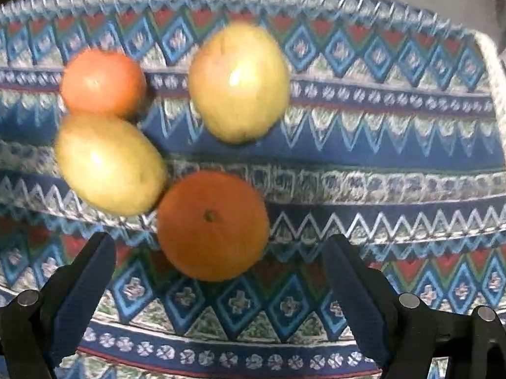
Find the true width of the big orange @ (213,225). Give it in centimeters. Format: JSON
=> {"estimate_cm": 6.4}
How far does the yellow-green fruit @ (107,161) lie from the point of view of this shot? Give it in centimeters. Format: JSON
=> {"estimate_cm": 16.7}
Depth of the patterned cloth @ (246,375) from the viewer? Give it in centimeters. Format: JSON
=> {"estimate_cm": 16.0}
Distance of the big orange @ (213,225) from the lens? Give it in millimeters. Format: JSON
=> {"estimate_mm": 155}
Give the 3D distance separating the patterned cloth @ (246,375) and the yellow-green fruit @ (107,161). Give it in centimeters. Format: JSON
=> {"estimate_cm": 16.3}
